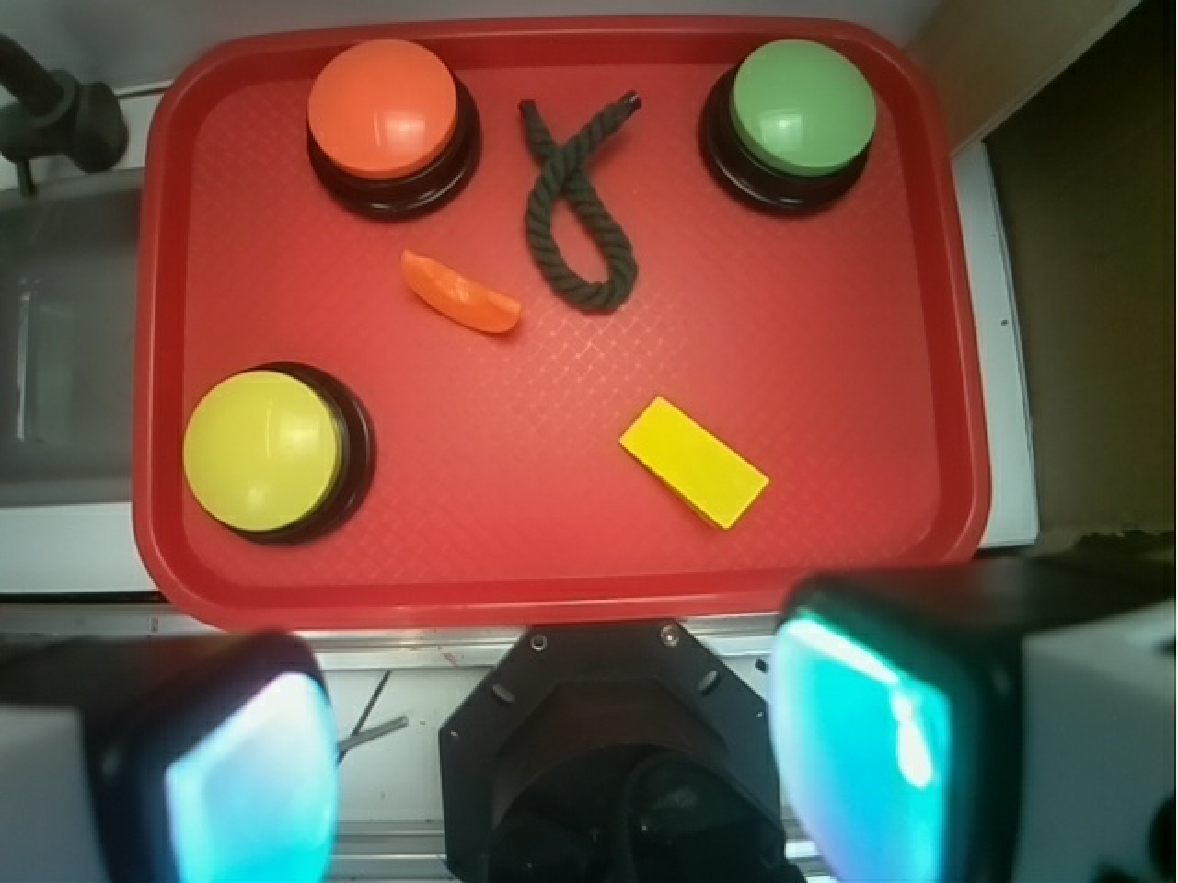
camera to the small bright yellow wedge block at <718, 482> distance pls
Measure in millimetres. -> Roughly 283 millimetres from the viewpoint.
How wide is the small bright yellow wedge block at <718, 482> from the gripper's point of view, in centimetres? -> It measures about 3.2 centimetres.
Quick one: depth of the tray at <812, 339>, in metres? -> 0.303 metres or so.
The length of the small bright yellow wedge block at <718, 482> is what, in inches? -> About 2.5 inches.
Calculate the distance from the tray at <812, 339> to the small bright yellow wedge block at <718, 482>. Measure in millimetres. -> About 91 millimetres.
